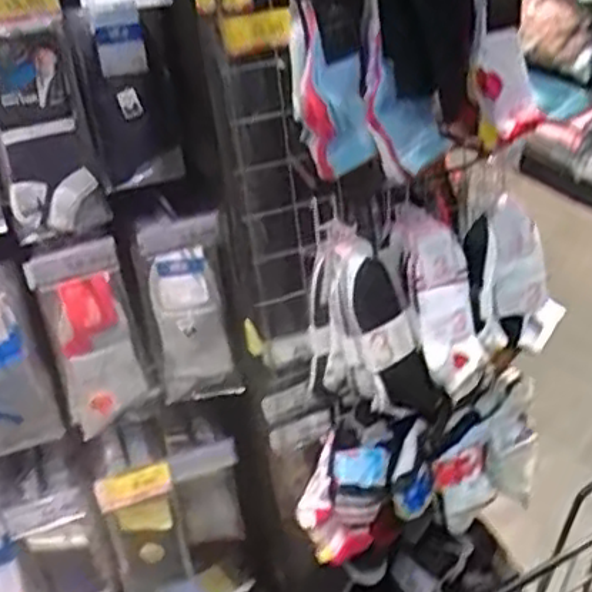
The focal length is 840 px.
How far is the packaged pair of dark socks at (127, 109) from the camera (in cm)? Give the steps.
Opposite edges: (116, 5), (144, 187)
Real span ~ 24.7 cm
Apparent span = sqrt((144 - 116)**2 + (187 - 5)**2) = 184 px
Distance = focal length * real span / apparent span = 840 * 24.7 / 184 = 112.8 cm
